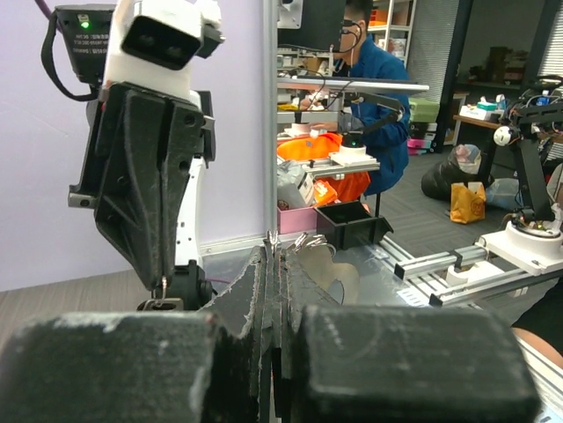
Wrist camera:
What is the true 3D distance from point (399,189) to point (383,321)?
150.4 inches
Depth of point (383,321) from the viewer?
1.4 inches
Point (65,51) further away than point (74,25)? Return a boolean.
true
